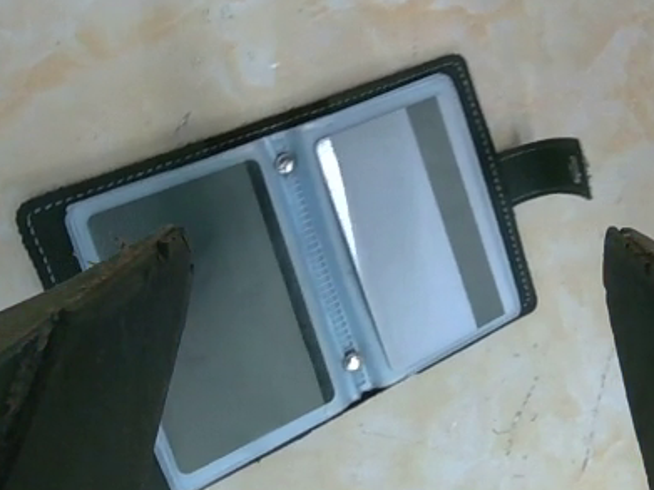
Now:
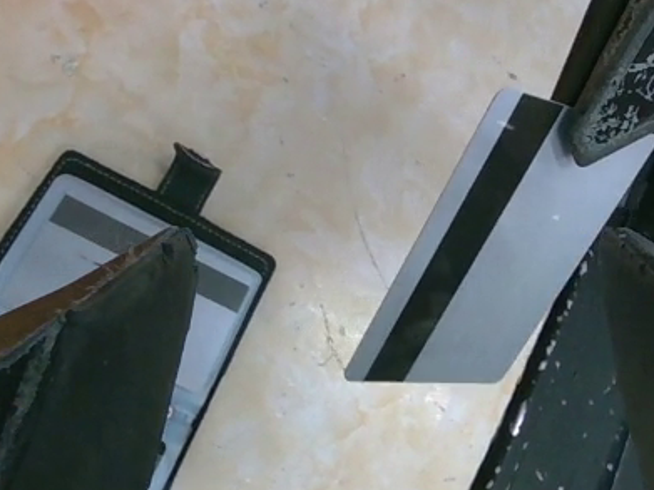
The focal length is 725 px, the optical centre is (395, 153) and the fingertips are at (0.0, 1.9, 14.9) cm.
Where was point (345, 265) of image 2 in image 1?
[580, 357]
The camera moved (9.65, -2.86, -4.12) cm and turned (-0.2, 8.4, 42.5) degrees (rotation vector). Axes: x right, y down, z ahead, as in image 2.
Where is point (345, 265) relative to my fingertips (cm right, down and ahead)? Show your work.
In image 1: (580, 357)
Lens distortion: small
Without the rotation = (580, 357) rotated by (0.2, -8.4, -42.5) degrees = (563, 212)
Shift in x = 563 - 345 = 218 px
Pixels from centre = 563 - 395 = 168 px
Depth = (focal length · move right - pixels from centre · move ahead) / shift = (725 · 9.65 - 168 · (-4.12)) / 218 = (6996.25 - (-692.16)) / 218 = 7688.41 / 218 = 35.3 cm
Right of the camera = (x - centre x) · depth / focal length = (345 - 395) · 35.3 / 725 = -2.4 cm
Down from the camera = (y - centre y) · depth / focal length = (265 - 153) · 35.3 / 725 = 5.5 cm
Offset = (right, down, depth) - fingertips = (-2.4, 5.5, 35.3) - (0.0, 1.9, 14.9) = (-2.4, 3.6, 20.4) cm
Between the fingers? no
